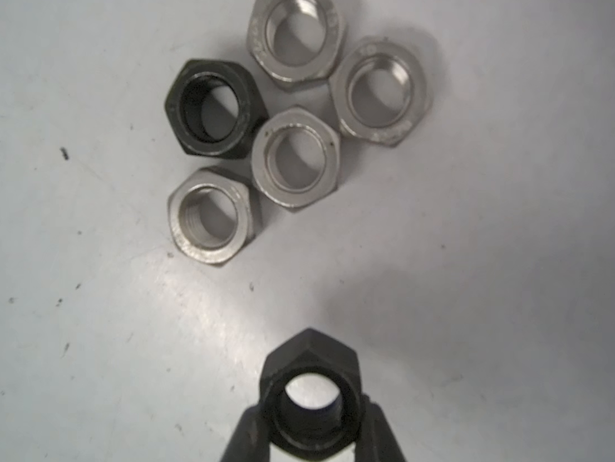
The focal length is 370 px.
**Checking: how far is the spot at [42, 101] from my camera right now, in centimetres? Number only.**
11.1

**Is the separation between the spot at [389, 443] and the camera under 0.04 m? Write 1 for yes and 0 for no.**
0

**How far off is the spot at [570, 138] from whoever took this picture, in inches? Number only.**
3.7

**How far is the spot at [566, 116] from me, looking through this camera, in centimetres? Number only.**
9.3

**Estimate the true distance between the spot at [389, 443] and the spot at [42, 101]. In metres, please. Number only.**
0.127

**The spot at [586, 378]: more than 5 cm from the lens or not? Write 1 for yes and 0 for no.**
1

